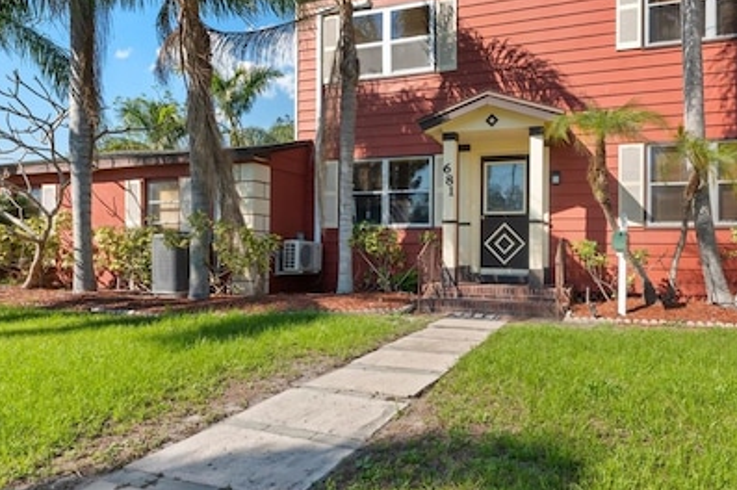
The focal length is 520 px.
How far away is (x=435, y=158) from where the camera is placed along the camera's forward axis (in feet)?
31.2

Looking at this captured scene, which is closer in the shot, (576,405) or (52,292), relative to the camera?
(576,405)

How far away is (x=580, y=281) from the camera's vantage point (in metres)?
8.47

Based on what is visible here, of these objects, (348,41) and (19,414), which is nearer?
(19,414)

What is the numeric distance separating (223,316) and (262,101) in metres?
16.9

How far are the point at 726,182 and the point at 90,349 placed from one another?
858 cm

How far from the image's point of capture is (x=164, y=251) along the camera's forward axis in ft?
32.2

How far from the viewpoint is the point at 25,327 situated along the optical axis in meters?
6.72

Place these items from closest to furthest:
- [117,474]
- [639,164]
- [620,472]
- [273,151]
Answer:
[620,472] → [117,474] → [639,164] → [273,151]

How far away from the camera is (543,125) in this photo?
7.69 meters

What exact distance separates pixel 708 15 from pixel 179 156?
9.60m

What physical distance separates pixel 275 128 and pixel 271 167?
24.5 metres

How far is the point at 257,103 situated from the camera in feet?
72.3

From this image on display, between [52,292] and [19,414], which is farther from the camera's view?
[52,292]

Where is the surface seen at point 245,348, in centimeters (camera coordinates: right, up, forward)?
(-113, -98, 521)

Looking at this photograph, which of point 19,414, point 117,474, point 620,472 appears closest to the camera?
point 620,472

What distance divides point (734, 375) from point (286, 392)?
350cm

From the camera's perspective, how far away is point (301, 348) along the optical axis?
5.29 meters

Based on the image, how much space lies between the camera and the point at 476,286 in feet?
26.0

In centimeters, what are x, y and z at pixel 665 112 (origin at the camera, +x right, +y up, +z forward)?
(483, 215, 788)

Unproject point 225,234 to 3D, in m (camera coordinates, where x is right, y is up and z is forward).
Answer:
(-2.23, 0.17, 8.82)

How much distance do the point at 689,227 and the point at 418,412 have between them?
20.7 ft

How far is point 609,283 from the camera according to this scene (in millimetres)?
8106
